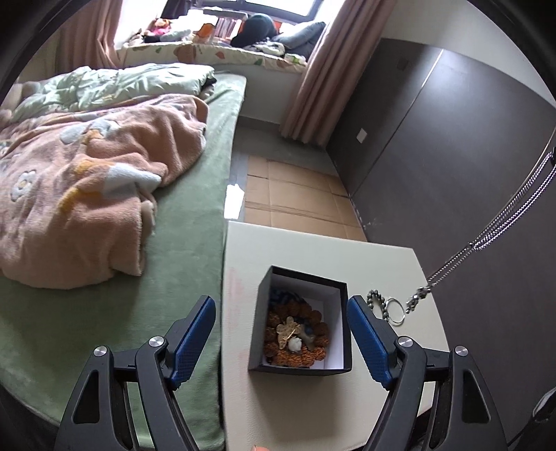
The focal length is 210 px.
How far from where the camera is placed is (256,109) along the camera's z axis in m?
1.458

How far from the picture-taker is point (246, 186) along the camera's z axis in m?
1.103

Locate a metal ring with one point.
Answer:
[394, 310]

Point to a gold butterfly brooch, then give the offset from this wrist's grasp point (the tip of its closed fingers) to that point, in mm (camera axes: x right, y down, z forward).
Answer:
(286, 331), offset (8, 69, 102)

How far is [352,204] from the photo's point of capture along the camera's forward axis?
131.1cm

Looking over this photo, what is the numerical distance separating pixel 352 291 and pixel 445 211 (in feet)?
2.186

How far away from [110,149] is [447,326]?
3.526 feet

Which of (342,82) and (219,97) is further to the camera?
(342,82)

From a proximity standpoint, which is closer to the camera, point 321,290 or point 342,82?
point 321,290

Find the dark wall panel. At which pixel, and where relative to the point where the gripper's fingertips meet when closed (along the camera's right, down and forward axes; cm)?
(451, 156), offset (71.0, -38.5, 48.6)

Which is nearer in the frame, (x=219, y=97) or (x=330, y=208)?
(x=219, y=97)

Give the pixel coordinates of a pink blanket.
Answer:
[87,194]

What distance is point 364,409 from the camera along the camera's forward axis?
0.207 metres

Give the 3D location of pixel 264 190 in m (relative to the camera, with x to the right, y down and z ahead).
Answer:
(-0.081, -0.272, 1.128)

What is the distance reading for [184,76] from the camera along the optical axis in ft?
1.777

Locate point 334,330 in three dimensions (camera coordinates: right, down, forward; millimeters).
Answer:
(68, 112, 246)

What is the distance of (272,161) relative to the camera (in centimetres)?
134.4

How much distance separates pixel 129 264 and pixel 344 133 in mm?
1672

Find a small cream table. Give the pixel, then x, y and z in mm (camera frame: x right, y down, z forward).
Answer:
(312,398), at (40, 192, 207)

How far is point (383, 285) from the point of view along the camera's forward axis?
1.188ft

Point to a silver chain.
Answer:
(487, 239)

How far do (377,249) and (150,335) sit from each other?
1.407ft

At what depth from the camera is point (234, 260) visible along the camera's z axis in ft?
0.975
